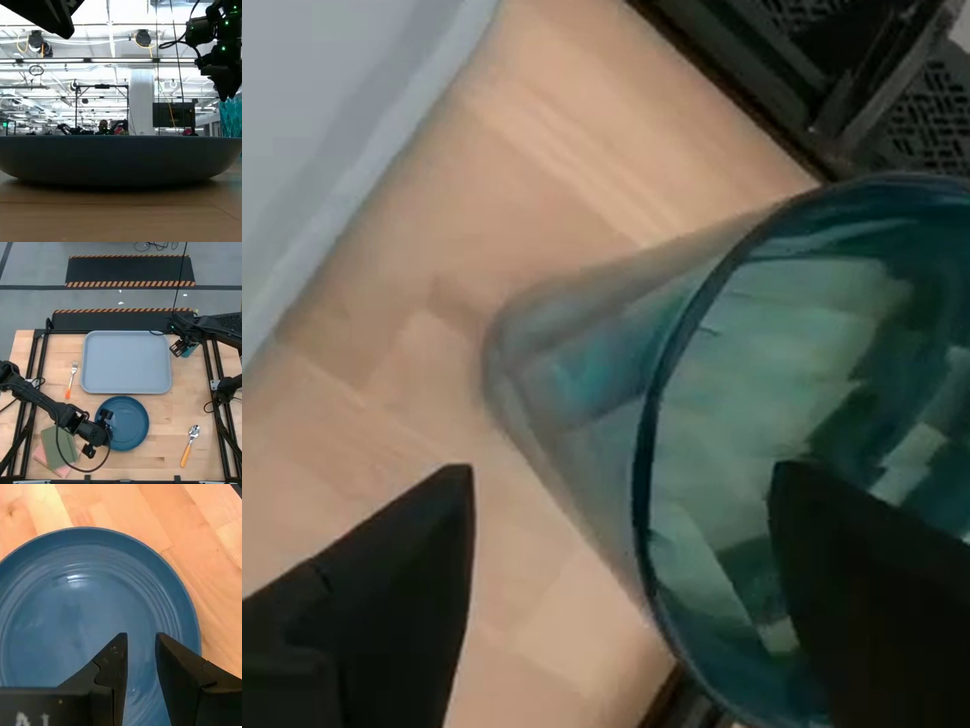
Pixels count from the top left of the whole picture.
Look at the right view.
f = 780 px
depth from camera for the spot at pixel (393, 697)
a: 2.7 inches
b: 4.8 inches
c: 0.8 inches
d: 1.5 inches
Answer: a
If I'm looking through this camera, how far away is the spot at pixel (301, 343)?
a: 4.5 inches
b: 1.3 inches
c: 2.4 inches
d: 8.6 inches
Answer: d
how far away is the spot at pixel (616, 36) from the camera in this shot
a: 9.5 inches
b: 14.2 inches
Answer: a
So how far away from us is the spot at pixel (511, 111) in this picture?
a: 9.2 inches
b: 37.5 inches
c: 4.5 inches
d: 18.5 inches
Answer: a
So how far is the spot at pixel (301, 343) from the spot at pixel (626, 688)?
a: 6.4 inches
b: 4.4 inches
Answer: a
camera to the spot at pixel (580, 716) distance pls
a: 10.6 inches
b: 21.5 inches
Answer: a
Can you tell how far the spot at pixel (491, 470) is from the camera?
a: 9.6 inches
b: 1.6 inches
c: 2.9 inches
d: 5.3 inches
Answer: a
